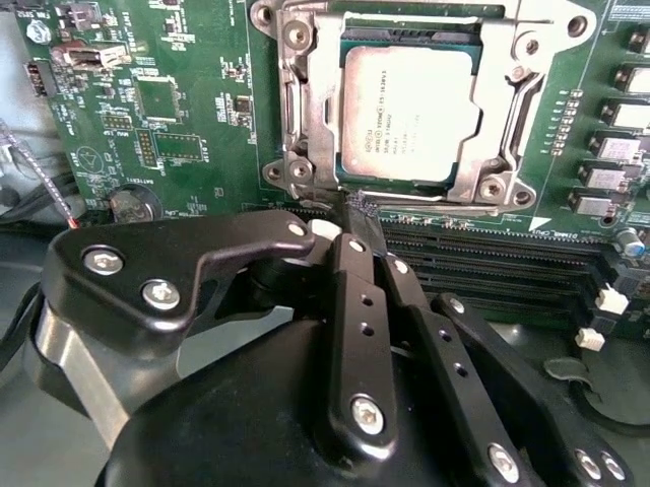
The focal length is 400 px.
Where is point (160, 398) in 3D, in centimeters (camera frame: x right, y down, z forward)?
(-2.6, 2.5, 6.3)

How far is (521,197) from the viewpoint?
0.148 meters

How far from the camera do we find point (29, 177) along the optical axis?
0.211 meters

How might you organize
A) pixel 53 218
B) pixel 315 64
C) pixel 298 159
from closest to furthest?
pixel 315 64
pixel 298 159
pixel 53 218

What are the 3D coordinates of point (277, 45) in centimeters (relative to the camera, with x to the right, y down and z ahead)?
(-1.5, -6.4, 12.9)

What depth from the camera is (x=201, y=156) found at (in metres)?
0.163

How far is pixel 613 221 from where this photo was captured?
0.477ft

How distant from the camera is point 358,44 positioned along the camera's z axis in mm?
125

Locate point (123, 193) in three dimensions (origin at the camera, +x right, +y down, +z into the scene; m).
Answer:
(-0.087, -0.021, 0.174)

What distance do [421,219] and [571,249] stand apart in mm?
56

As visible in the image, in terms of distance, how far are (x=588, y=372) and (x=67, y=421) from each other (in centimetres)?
20.1

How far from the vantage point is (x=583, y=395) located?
0.507 ft

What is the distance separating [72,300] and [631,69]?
15.2 centimetres

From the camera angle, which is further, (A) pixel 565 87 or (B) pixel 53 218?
(B) pixel 53 218

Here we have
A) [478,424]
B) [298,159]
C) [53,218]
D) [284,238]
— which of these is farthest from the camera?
[53,218]

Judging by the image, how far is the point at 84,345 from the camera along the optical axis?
0.227 feet

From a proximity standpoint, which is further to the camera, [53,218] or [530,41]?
[53,218]

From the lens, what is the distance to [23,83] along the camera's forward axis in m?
0.176

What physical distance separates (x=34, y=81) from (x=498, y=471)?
0.193 meters

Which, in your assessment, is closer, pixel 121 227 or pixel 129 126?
pixel 121 227

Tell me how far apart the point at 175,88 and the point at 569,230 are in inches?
6.22

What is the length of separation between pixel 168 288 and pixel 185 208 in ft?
0.376

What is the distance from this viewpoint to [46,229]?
22.7 centimetres
